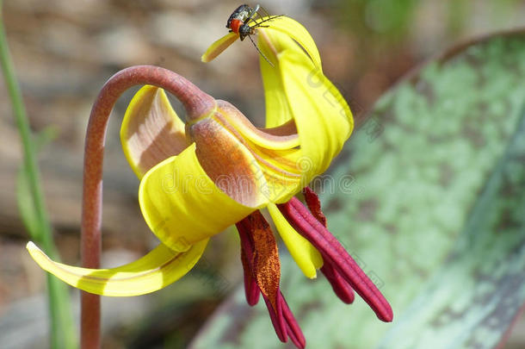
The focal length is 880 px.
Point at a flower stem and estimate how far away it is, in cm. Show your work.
Pixel: (96, 161)
Endpoints: (83, 347), (151, 65)
Size in pixels = sqrt((151 - 83)^2 + (347 - 65)^2) = 290 px
Actual size ≈ 3.9 cm
Distance = focal length * actual size / size in pixels = 880 * 3.9 / 290 = 11.8 cm
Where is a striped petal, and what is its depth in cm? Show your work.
Pixel: (126, 274)
Endpoints: (44, 269), (192, 267)
Size in pixels = sqrt((192 - 44)^2 + (269 - 267)^2) = 148 px
Actual size ≈ 1.9 cm
Distance = focal length * actual size / size in pixels = 880 * 1.9 / 148 = 11.3 cm
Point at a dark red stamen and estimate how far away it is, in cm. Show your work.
Pixel: (265, 277)
Endpoints: (246, 218), (299, 347)
Size in pixels = sqrt((299 - 246)^2 + (347 - 218)^2) = 139 px
Actual size ≈ 1.9 cm
Distance = focal length * actual size / size in pixels = 880 * 1.9 / 139 = 12.0 cm
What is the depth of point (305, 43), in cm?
11.4
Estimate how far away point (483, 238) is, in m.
0.159
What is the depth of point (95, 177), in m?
0.123
